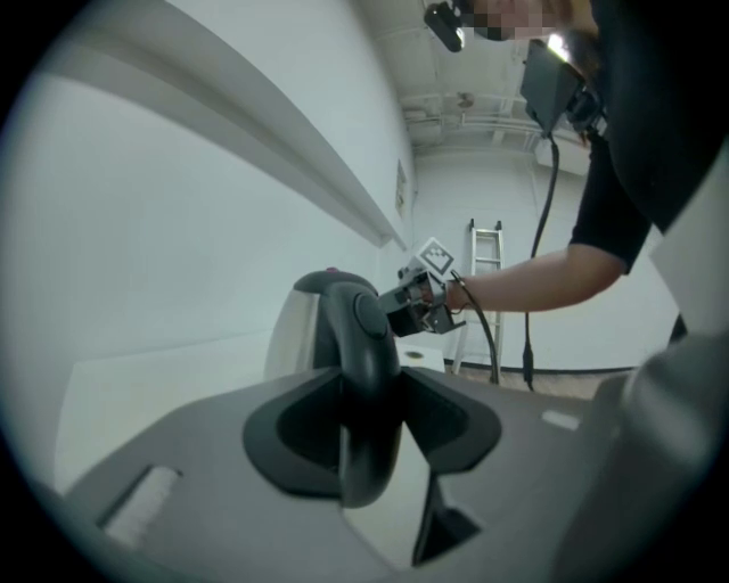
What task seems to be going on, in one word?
Grasping

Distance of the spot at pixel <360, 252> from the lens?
46.6 inches

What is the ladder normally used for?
Climbing to reach high places

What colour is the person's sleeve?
The sleeve is black.

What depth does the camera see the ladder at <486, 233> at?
64.8 inches

